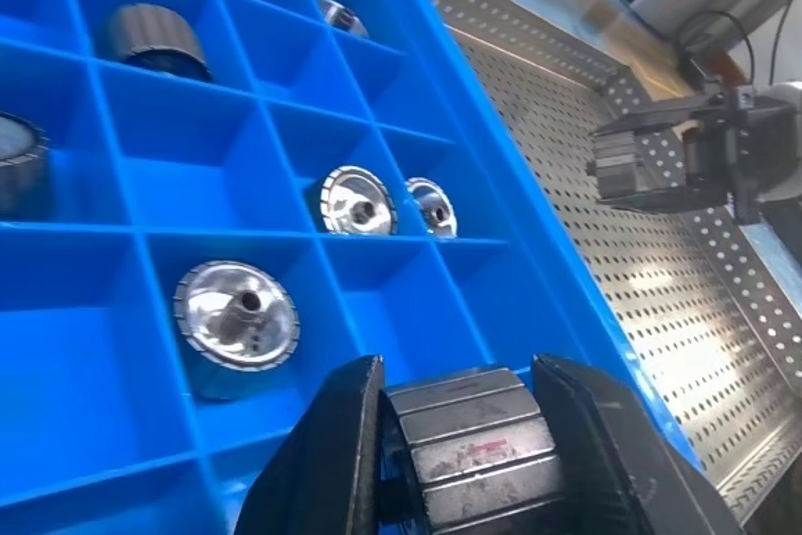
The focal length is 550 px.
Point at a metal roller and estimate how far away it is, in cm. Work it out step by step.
Location: (236, 315)
Edge pixels: (225, 261), (251, 392)
Size in pixels = √((251 − 225)² + (392 − 261)²) = 134 px
Real size ≈ 3.6 cm
Depth = focal length × real size ÷ size in pixels = 550 × 3.6 ÷ 134 = 14.8 cm
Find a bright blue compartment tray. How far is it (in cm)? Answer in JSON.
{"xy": [103, 481], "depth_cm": 10.5}
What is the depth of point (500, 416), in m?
0.080
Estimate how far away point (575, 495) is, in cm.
7.3
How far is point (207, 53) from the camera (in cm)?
19.1
